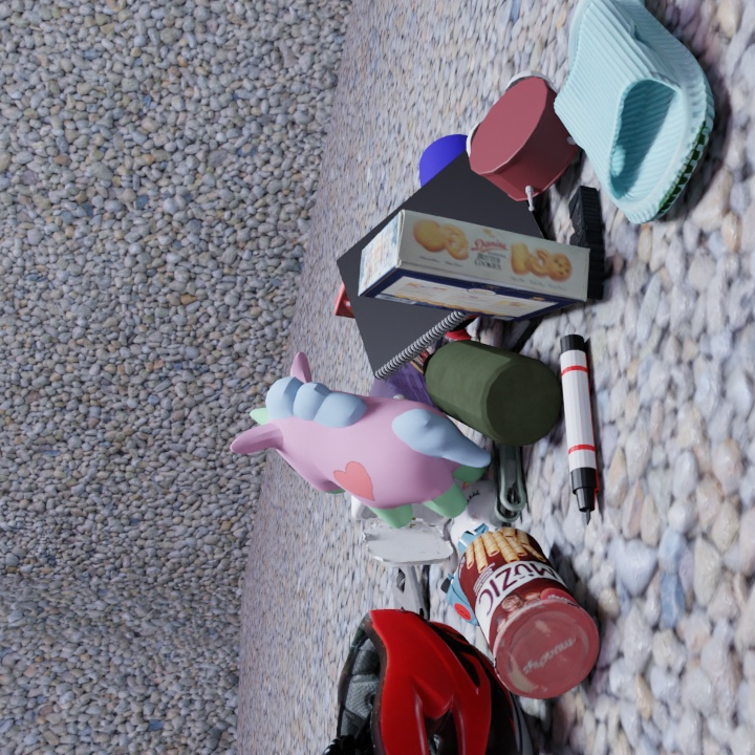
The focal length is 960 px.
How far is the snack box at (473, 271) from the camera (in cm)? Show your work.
Edges: (361, 251), (589, 288)
Actual span ≈ 17.6 cm
Span in pixels = √((589 − 361)² + (288 − 251)²) = 231 px
Distance from the camera = focal length × actual span ÷ span in pixels = 960 × 17.6 ÷ 231 = 73.1 cm
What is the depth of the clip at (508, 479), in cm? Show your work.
Edges: (505, 444), (509, 523)
Actual span ≈ 6.7 cm
Span in pixels = √((509 − 505)² + (523 − 444)²) = 79 px
Distance from the camera = focal length × actual span ÷ span in pixels = 960 × 6.7 ÷ 79 = 81.4 cm
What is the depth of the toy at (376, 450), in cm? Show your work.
Edges: (252, 409), (464, 509)
Actual span ≈ 20.6 cm
Span in pixels = √((464 − 252)² + (509 − 409)²) = 234 px
Distance from the camera = focal length × actual span ÷ span in pixels = 960 × 20.6 ÷ 234 = 84.5 cm
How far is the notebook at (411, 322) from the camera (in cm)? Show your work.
Edges: (361, 339), (524, 204)
Actual span ≈ 19.6 cm
Span in pixels = √((524 − 361)² + (339 − 204)²) = 212 px
Distance from the camera = focal length × actual span ÷ span in pixels = 960 × 19.6 ÷ 212 = 88.8 cm
